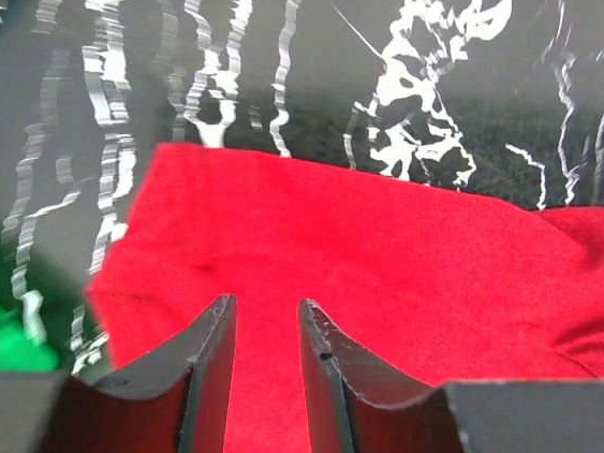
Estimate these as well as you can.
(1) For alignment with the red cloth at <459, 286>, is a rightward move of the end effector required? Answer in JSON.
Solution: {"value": true}
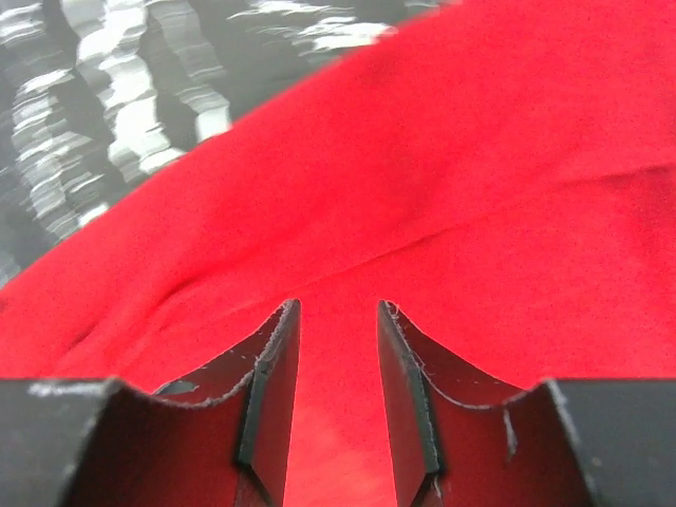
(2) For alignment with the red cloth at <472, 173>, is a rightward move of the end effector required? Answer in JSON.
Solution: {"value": true}
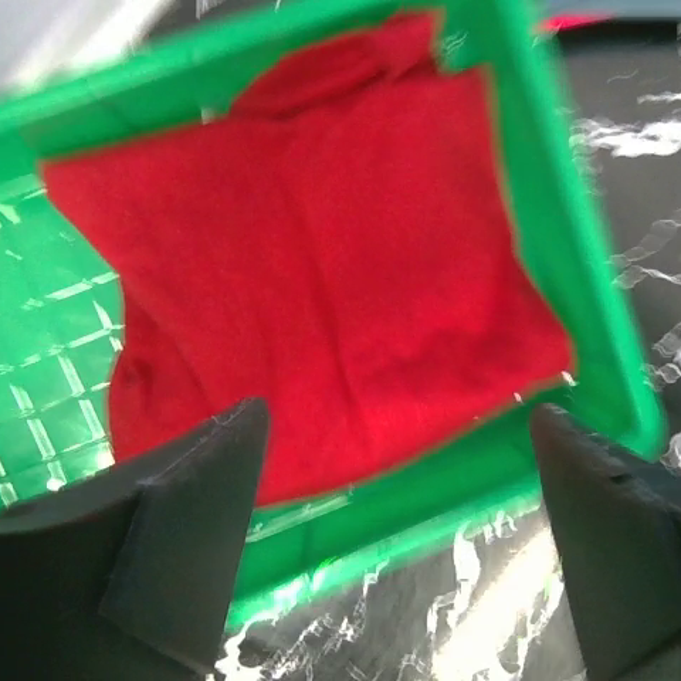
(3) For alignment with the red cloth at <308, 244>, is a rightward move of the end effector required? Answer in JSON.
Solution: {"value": false}
